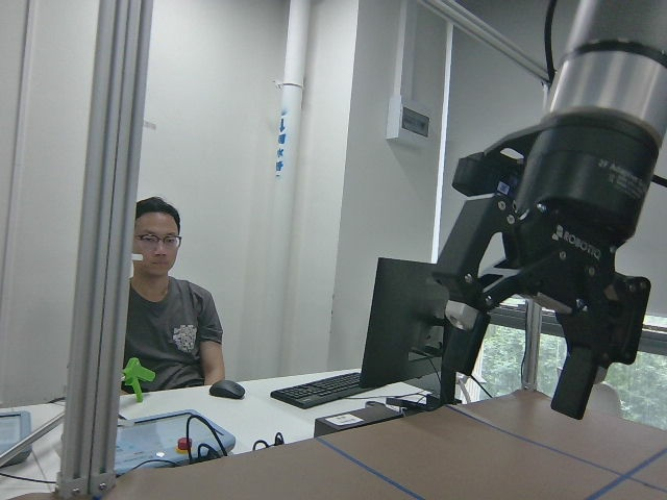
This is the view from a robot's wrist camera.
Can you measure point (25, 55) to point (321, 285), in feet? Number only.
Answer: 6
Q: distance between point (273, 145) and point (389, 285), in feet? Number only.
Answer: 6
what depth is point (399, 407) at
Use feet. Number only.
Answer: 4
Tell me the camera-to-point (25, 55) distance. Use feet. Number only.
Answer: 7
